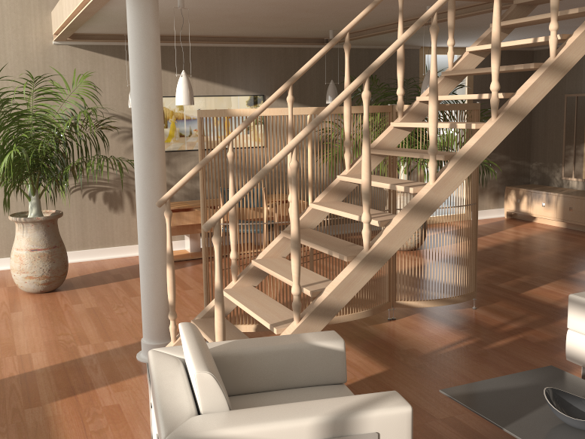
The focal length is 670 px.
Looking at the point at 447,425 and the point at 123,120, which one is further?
the point at 123,120

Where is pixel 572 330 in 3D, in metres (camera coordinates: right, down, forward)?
(1.56, 0.62, 3.82)

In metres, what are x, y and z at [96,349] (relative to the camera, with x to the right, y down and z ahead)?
(-1.37, 0.91, 4.63)

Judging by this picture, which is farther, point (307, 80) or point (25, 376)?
point (307, 80)

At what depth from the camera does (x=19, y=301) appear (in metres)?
5.82

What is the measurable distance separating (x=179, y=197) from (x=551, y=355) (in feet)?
15.1

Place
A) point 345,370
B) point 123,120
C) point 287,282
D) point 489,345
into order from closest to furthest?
point 345,370 → point 287,282 → point 489,345 → point 123,120

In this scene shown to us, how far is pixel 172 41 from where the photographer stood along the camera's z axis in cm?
740

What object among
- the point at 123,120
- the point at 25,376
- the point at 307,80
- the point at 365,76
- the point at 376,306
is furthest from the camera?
the point at 307,80

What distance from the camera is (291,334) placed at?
3.17m

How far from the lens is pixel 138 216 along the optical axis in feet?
14.1

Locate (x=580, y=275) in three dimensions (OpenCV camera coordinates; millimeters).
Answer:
(2725, 526, 6498)

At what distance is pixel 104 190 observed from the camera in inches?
291

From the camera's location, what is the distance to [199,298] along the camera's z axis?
19.2 feet

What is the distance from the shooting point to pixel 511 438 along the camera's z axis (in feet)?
11.1

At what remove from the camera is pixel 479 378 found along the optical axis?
4.11 m

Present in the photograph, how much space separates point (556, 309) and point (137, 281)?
3746mm

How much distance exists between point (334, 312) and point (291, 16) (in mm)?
3553

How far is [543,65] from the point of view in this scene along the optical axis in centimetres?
396

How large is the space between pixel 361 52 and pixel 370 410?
6.77 metres

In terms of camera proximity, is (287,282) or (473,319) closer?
(287,282)

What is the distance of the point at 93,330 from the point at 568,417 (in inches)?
136

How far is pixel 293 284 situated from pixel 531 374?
4.14ft
